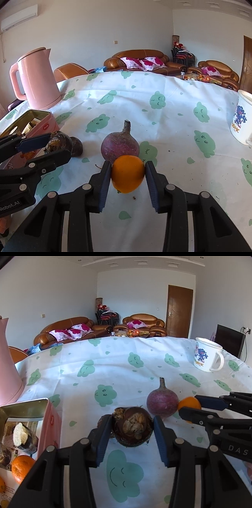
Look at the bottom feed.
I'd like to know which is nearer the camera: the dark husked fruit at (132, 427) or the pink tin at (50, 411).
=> The dark husked fruit
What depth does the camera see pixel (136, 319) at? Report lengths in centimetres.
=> Around 337.2 cm
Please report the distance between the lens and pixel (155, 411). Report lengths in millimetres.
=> Around 165 mm
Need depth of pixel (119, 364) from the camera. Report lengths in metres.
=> Around 0.336 m
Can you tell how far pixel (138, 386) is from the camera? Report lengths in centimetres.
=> Around 25.4 cm
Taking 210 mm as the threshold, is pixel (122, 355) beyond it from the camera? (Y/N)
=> Y
